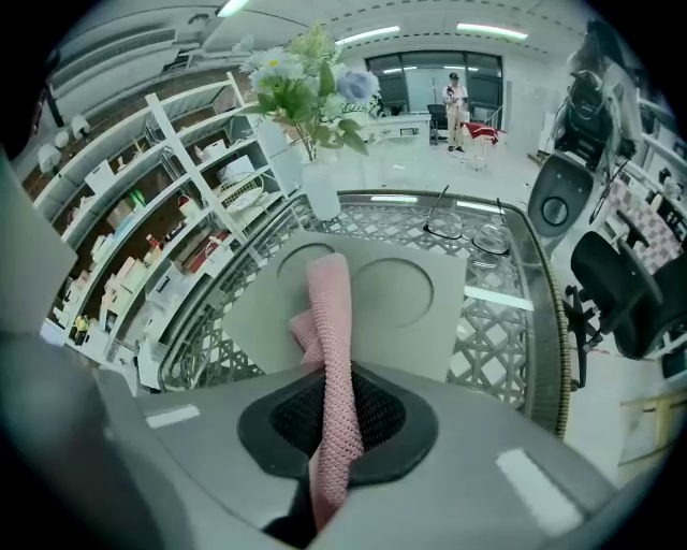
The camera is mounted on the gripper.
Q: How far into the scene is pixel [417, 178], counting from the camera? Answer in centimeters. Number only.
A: 179
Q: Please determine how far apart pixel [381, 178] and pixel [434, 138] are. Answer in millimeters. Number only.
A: 2871
